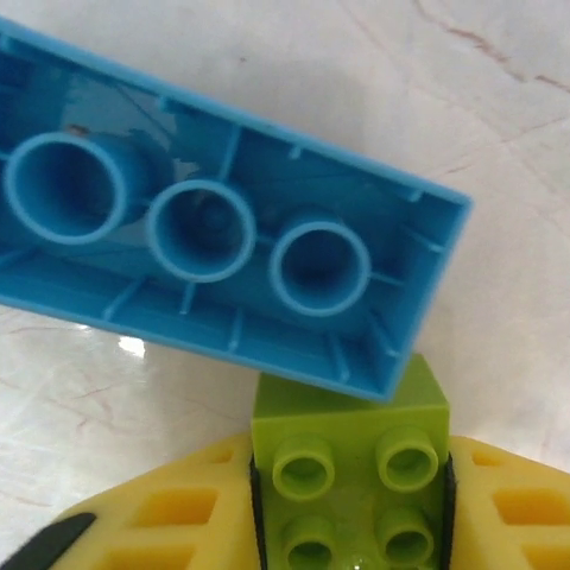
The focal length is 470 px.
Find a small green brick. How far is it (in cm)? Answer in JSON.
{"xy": [350, 468], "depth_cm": 7.5}
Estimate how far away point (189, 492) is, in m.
0.069
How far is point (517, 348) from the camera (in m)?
0.096
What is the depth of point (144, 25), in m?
0.069
